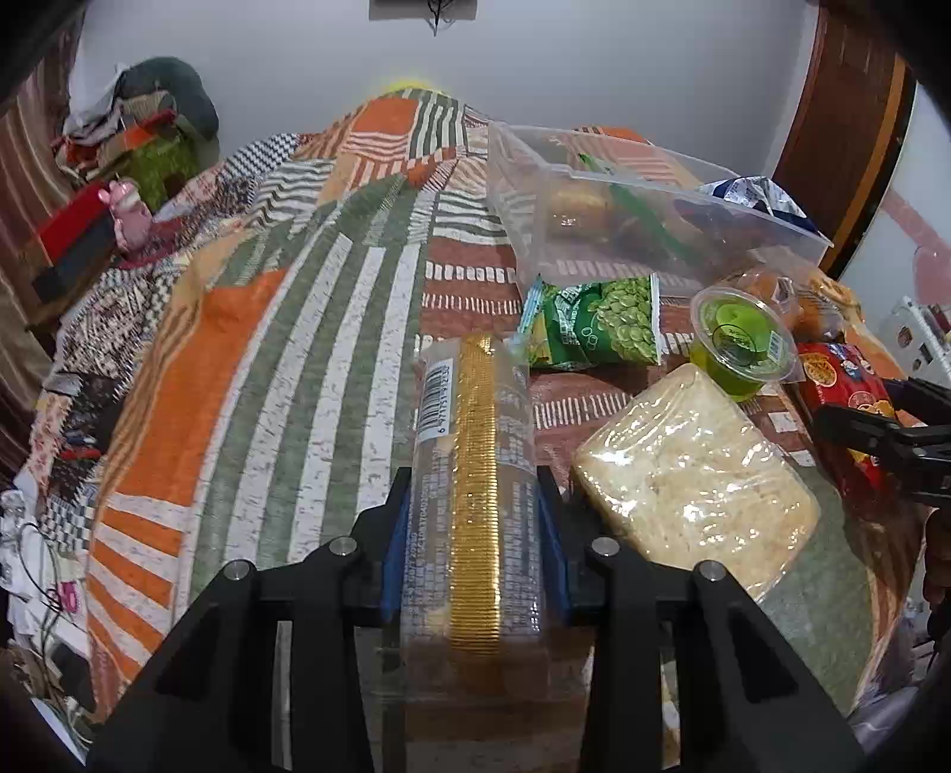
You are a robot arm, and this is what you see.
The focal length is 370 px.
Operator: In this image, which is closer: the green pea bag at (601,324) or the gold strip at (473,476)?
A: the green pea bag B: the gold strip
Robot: B
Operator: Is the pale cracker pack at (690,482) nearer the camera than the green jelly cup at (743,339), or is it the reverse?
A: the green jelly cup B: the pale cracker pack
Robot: B
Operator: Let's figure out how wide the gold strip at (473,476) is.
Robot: 12 mm.
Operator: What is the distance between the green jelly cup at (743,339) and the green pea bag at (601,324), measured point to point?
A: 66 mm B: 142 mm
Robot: A
